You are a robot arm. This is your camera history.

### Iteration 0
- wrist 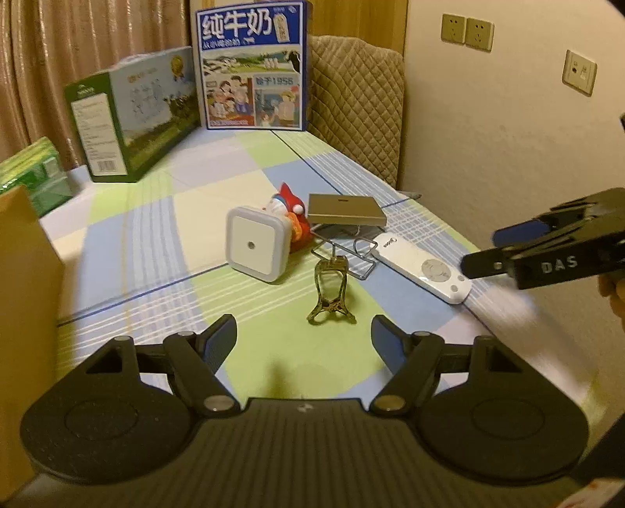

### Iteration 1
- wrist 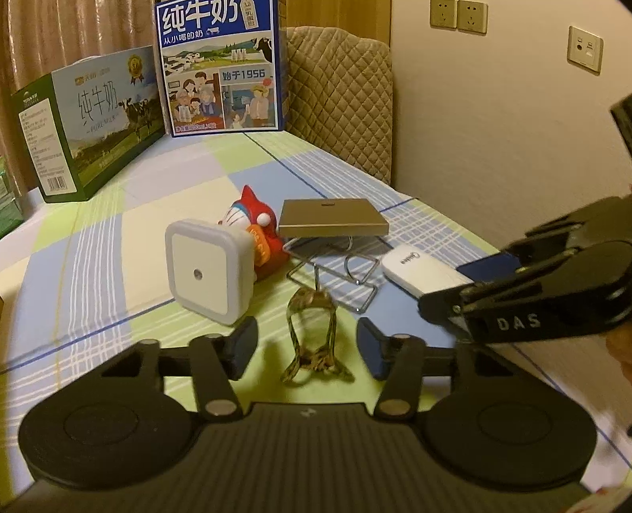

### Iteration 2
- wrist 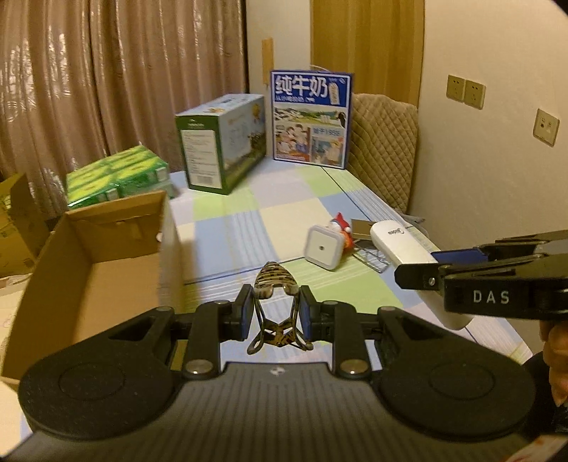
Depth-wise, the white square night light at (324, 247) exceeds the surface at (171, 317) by 35.2 centimeters.
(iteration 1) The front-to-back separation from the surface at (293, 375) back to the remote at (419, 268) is 4.7 centimeters.
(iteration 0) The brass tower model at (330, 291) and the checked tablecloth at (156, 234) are 23.2 centimeters apart.
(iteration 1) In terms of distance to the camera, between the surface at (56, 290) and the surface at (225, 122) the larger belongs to the surface at (225, 122).
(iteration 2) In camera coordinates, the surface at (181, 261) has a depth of 45.5 centimeters.
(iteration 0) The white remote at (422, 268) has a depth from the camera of 27.7 centimeters.
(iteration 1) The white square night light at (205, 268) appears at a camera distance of 18.3 centimeters.
